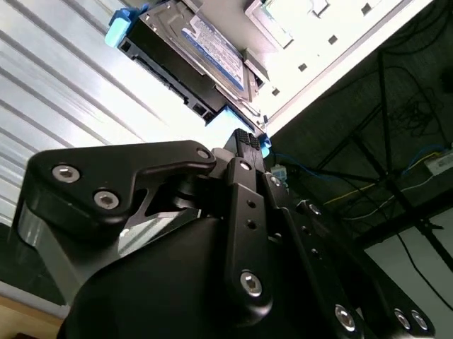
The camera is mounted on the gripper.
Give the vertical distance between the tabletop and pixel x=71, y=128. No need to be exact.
0 inches

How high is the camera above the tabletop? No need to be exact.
13 inches

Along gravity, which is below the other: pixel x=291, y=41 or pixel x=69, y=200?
pixel x=291, y=41

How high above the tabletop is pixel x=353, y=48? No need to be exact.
0 inches

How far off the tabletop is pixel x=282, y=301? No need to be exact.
11 inches

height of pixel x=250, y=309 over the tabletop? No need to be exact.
11 inches

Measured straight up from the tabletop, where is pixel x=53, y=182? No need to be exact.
11 inches

